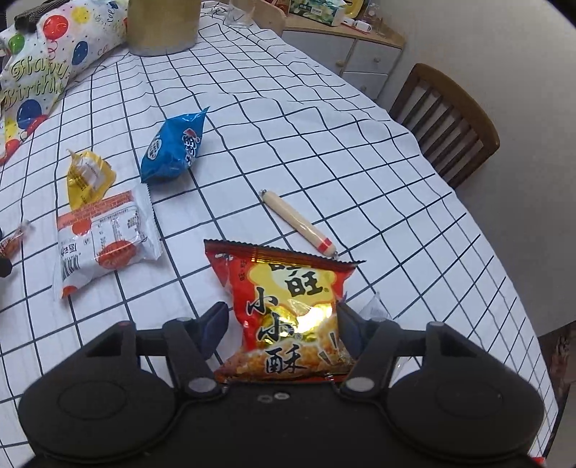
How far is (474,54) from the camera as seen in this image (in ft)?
1.871

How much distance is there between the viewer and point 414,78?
2.607 feet

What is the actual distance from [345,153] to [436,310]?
8.44 inches

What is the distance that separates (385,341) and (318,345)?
0.171 feet

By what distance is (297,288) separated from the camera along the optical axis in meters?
0.137

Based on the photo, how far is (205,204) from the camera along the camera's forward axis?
23.5cm

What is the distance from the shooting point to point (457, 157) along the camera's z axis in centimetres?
76.6

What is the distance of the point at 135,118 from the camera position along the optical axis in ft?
0.881

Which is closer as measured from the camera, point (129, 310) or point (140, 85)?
point (129, 310)

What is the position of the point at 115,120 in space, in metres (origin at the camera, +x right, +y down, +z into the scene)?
(-0.209, -0.156, 0.261)

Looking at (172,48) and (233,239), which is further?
(172,48)

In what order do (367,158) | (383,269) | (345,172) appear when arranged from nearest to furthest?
1. (383,269)
2. (345,172)
3. (367,158)

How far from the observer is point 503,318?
0.260m

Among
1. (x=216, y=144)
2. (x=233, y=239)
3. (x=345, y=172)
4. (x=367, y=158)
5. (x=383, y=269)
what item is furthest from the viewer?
(x=367, y=158)

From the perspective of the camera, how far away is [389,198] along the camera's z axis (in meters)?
0.298

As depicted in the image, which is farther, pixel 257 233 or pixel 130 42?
pixel 130 42

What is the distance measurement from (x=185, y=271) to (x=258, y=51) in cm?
46.3

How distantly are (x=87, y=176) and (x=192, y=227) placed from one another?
11.1 centimetres

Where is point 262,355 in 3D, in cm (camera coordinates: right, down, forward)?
(-1.0, 5.3, 12.1)

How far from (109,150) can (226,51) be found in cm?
32.6

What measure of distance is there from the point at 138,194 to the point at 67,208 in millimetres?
88

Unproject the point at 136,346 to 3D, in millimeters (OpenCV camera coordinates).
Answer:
(-46, 32, 71)

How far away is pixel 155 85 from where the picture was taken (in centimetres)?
30.7
